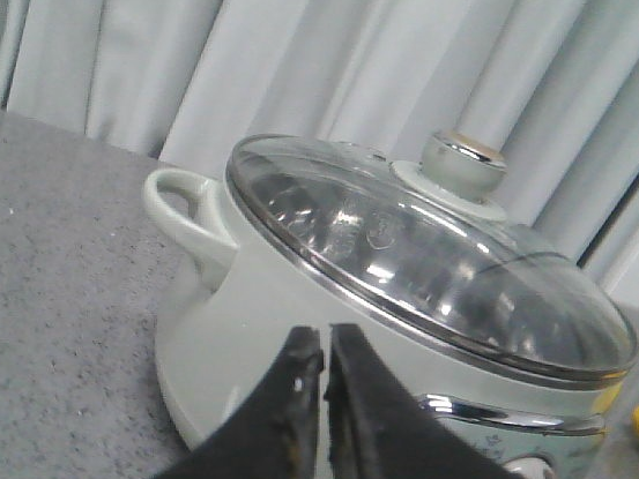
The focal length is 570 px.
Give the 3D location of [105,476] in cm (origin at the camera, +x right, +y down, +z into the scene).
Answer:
(-10.3, 11.4, 28.0)

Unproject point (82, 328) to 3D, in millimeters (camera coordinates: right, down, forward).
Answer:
(-150, 56, 365)

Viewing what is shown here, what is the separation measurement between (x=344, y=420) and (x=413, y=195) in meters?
0.206

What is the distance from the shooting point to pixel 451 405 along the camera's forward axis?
23.2 centimetres

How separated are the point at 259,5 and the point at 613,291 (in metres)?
0.669

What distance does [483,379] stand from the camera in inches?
9.16

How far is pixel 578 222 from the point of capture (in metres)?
0.821

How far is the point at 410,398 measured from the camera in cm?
8.3

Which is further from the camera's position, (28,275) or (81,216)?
(81,216)

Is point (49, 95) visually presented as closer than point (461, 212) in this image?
No

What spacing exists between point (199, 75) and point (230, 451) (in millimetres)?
604

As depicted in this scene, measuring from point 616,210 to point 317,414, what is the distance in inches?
33.07

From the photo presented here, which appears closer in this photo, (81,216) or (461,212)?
(461,212)

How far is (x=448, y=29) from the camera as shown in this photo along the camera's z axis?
63.1cm

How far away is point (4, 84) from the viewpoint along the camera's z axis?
1.966 ft

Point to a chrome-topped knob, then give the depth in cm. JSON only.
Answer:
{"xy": [462, 165], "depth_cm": 29.3}

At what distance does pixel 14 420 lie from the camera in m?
0.286

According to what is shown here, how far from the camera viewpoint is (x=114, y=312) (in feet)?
1.293
